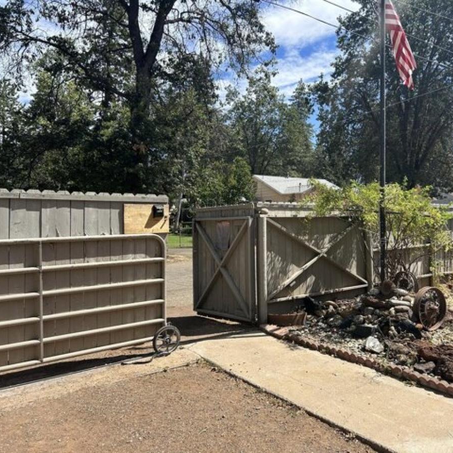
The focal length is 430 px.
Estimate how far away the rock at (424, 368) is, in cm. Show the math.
Endpoints: (413, 367), (435, 365)
Physical size ≈ 25.4 cm
Apparent size = √((435 − 413)² + (367 − 365)²) = 22 px
Depth = focal length × physical size ÷ apparent size = 430 × 25.4 ÷ 22 = 496.5 cm
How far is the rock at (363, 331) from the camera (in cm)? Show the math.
Endpoints: (351, 331), (376, 330)
Physical size ≈ 34.7 cm
Apparent size = √((376 − 351)² + (331 − 330)²) = 25 px
Depth = focal length × physical size ÷ apparent size = 430 × 34.7 ÷ 25 = 596.8 cm
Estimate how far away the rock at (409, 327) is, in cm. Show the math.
Endpoints: (396, 322), (422, 334)
Physical size ≈ 39.8 cm
Apparent size = √((422 − 396)² + (334 − 322)²) = 29 px
Depth = focal length × physical size ÷ apparent size = 430 × 39.8 ÷ 29 = 590.1 cm
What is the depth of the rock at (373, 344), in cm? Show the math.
Endpoints: (363, 346), (384, 346)
Physical size ≈ 27.8 cm
Apparent size = 384 − 363 = 21 px
Depth = focal length × physical size ÷ apparent size = 430 × 27.8 ÷ 21 = 569.2 cm
